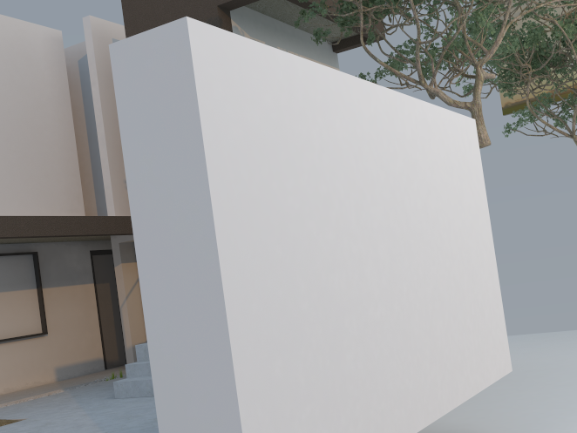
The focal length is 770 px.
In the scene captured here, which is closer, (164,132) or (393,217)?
(164,132)

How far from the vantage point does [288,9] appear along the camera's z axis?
12.1m

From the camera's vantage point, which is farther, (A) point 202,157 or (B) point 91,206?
(B) point 91,206

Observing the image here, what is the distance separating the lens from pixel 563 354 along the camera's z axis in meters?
11.9

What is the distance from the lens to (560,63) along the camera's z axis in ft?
50.3

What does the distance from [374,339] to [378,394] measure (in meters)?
0.33

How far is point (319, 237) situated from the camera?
14.0ft

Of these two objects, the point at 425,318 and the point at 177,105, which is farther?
the point at 425,318

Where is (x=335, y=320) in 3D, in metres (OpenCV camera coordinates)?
(0.26, 0.58, 4.28)

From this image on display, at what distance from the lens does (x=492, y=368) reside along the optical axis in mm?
6486

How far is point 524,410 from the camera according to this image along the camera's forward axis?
321 inches

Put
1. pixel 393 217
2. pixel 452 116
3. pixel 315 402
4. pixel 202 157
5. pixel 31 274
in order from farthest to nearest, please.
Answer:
pixel 31 274 → pixel 452 116 → pixel 393 217 → pixel 315 402 → pixel 202 157

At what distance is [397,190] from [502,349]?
2321 mm

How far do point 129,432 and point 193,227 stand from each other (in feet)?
9.88

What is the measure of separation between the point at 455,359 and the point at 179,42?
3376 mm

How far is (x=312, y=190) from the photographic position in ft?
14.1

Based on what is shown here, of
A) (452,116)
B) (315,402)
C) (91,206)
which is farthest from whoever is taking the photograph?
(91,206)

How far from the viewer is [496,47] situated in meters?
9.37

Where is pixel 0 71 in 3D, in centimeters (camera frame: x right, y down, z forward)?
(-444, -224, 1221)

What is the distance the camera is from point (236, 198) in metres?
3.66

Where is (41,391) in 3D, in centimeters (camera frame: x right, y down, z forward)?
(-344, 245, 1083)

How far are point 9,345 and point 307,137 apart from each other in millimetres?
8602

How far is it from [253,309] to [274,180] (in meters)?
0.72
